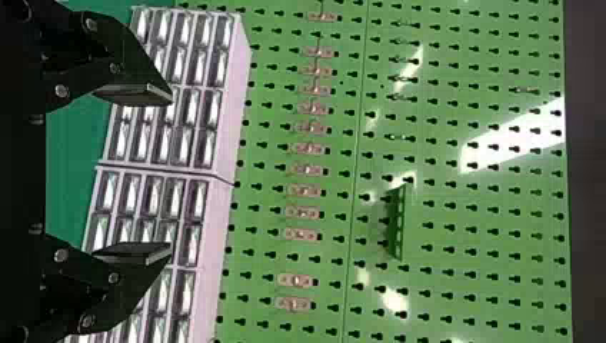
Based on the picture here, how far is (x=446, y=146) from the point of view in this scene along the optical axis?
2.386ft

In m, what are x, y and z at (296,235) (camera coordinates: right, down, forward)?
(-0.018, 0.137, 0.697)

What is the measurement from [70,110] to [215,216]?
11.61 inches

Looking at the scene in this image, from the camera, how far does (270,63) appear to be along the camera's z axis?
2.507 ft

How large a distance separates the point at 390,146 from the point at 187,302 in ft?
1.753

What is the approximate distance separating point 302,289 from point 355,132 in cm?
37.9

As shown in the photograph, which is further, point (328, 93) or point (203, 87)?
point (328, 93)

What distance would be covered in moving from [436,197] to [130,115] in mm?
668

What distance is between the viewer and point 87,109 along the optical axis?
533 mm

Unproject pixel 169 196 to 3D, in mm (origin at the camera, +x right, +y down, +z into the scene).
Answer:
(-241, 39, 549)

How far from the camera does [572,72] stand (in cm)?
82.7

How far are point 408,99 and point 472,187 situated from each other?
0.263 m

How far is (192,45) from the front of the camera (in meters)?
0.605

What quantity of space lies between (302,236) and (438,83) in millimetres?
496

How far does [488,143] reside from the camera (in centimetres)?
72.8

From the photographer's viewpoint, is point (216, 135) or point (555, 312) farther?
point (555, 312)

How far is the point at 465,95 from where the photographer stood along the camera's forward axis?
0.747m

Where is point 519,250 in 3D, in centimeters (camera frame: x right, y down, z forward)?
(48.5, 17.2, 68.8)

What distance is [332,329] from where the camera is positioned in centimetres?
68.2

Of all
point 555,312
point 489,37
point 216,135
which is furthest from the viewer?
point 489,37

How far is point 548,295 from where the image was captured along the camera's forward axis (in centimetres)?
67.2

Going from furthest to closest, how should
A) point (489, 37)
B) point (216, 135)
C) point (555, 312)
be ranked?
point (489, 37) → point (555, 312) → point (216, 135)

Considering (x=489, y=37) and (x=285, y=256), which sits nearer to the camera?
(x=285, y=256)
